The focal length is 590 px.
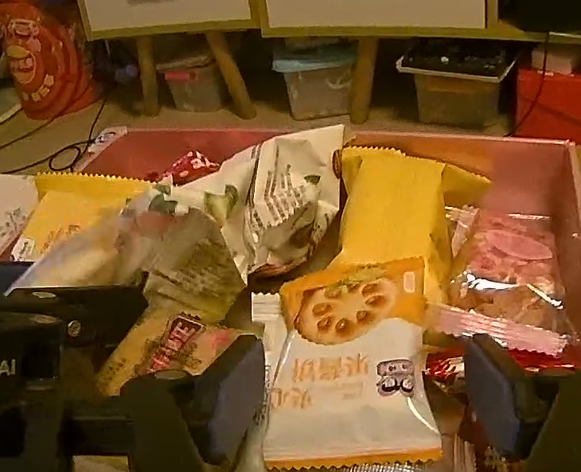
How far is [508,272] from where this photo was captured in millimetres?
191

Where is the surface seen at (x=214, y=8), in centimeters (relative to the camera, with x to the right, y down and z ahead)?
(-14.2, -40.0, 99.3)

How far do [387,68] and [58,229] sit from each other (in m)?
0.869

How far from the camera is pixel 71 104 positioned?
1.326 meters

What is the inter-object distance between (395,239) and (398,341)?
0.056 m

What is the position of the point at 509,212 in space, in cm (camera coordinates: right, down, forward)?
(11.0, -1.2, 28.4)

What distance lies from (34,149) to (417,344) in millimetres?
1241

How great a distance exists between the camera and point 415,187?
0.239 m

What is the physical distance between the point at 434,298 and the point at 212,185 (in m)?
0.102

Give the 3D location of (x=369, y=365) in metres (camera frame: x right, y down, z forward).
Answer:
(0.022, 0.038, 0.168)

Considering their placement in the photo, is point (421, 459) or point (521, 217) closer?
point (421, 459)

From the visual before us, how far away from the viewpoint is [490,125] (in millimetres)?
987

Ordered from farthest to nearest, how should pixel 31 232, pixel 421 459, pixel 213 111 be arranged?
pixel 213 111 → pixel 31 232 → pixel 421 459

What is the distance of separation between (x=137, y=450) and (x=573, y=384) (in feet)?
0.227

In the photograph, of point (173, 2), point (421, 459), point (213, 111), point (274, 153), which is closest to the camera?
point (421, 459)

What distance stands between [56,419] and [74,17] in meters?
1.353

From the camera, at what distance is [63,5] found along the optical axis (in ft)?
3.948

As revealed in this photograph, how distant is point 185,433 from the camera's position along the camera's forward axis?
7.8 centimetres

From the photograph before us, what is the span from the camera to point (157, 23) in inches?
41.35

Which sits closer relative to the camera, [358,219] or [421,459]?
[421,459]

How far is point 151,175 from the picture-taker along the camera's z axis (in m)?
0.332

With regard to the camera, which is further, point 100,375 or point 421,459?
point 100,375

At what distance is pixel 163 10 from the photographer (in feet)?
3.381
